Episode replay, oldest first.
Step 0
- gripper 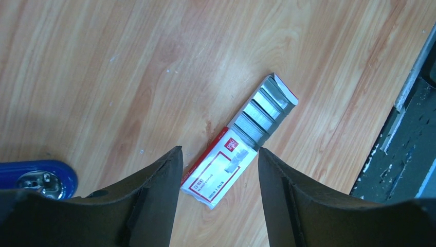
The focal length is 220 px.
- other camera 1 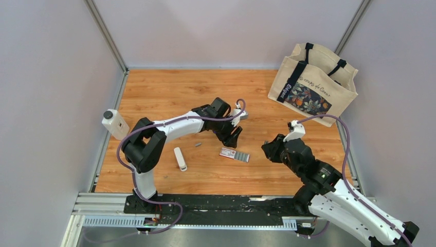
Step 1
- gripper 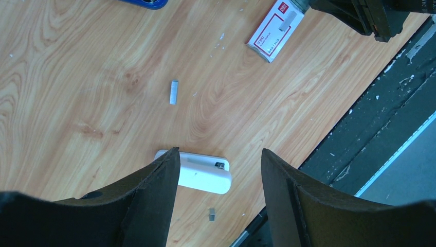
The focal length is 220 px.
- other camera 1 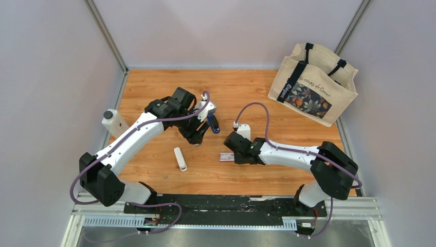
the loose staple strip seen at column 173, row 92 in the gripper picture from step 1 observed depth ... 27.7 cm
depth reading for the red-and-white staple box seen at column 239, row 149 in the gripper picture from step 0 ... 19.9 cm
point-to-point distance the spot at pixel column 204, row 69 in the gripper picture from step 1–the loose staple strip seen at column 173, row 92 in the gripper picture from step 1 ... 4.9 cm
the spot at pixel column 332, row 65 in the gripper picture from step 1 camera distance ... 30.3 cm
